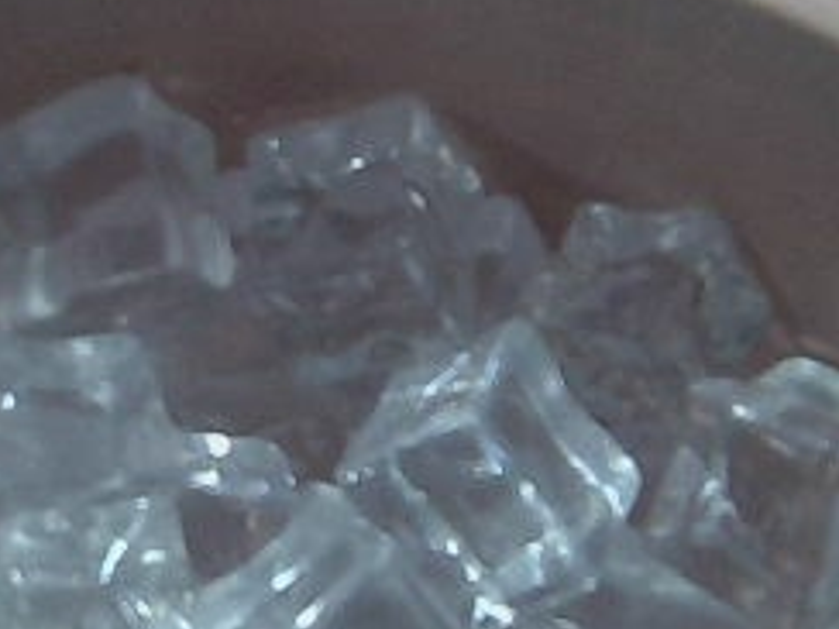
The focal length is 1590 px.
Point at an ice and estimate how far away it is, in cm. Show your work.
Pixel: (476, 462)
Endpoints: (410, 369), (568, 586)
Apparent size = sqrt((568 - 410)^2 + (586 - 369)^2) = 268 px
Actual size ≈ 2.8 cm
Depth = focal length * actual size / apparent size = 1590 * 2.8 / 268 = 16.6 cm
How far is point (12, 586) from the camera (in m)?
0.162
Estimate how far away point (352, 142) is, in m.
0.170
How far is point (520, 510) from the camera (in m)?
0.167
